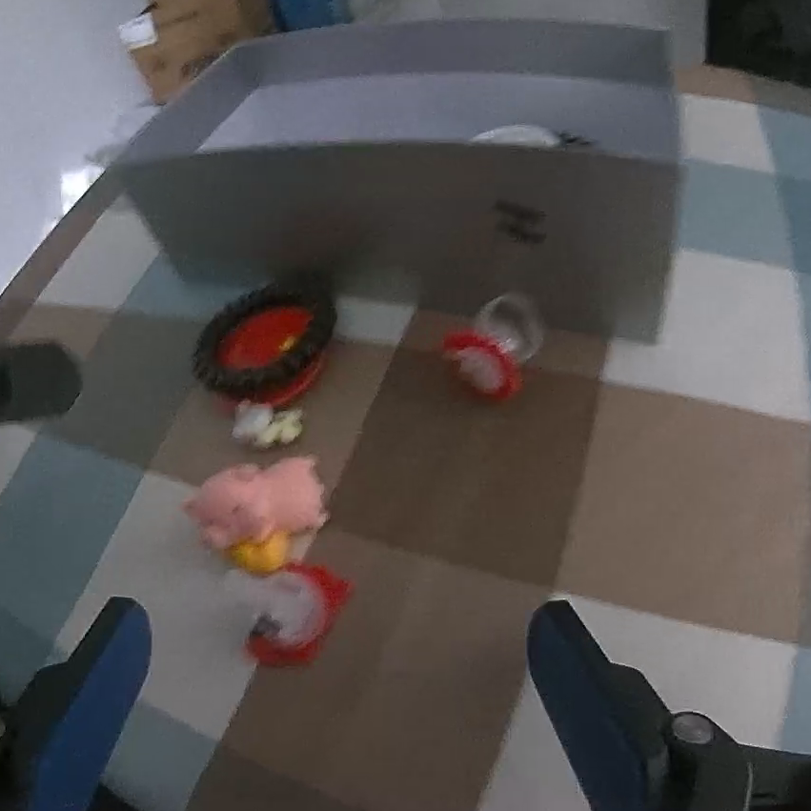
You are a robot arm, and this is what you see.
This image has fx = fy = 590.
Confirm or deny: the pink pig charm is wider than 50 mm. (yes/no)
No
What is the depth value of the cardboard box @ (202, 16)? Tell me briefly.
857 mm.
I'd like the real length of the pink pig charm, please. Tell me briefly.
Probably 35 mm.
